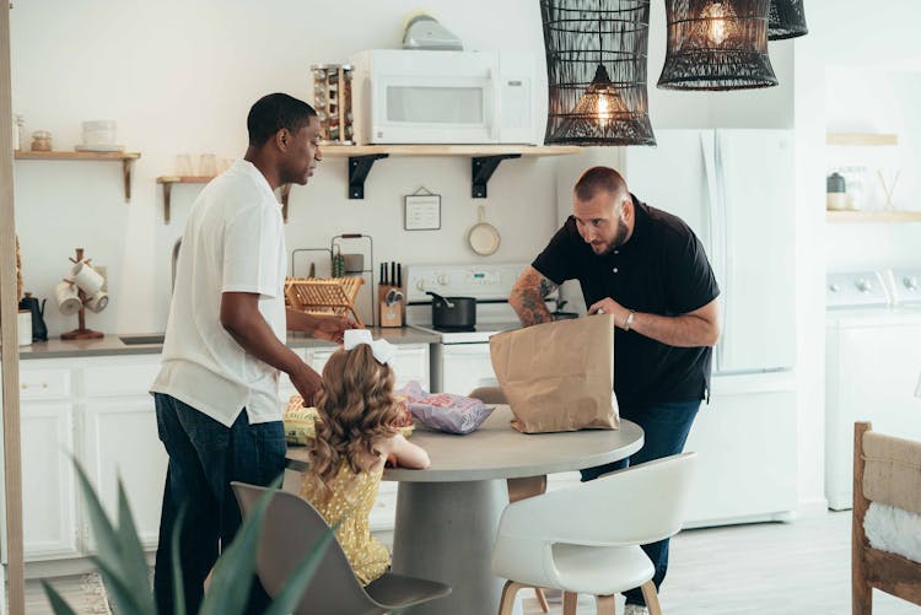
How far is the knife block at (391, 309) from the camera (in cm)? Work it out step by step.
Endpoints: (391, 286), (391, 328)
Actual span ≈ 18.7 cm
Apparent span = 328 - 286 = 42 px
Focal length ≈ 1130 px
Depth = focal length * actual span / apparent span = 1130 * 18.7 / 42 = 503.1 cm
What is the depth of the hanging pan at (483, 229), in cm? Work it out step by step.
Endpoints: (483, 205), (483, 257)
Actual span ≈ 24.0 cm
Apparent span = 257 - 205 = 52 px
Depth = focal length * actual span / apparent span = 1130 * 24.0 / 52 = 521.5 cm
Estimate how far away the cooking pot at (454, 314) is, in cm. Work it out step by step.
Endpoints: (431, 311), (476, 311)
Actual span ≈ 19.4 cm
Apparent span = 476 - 431 = 45 px
Depth = focal length * actual span / apparent span = 1130 * 19.4 / 45 = 487.2 cm
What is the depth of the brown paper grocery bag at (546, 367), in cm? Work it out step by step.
Endpoints: (492, 368), (614, 368)
Actual span ≈ 30.2 cm
Apparent span = 614 - 492 = 122 px
Depth = focal length * actual span / apparent span = 1130 * 30.2 / 122 = 279.7 cm
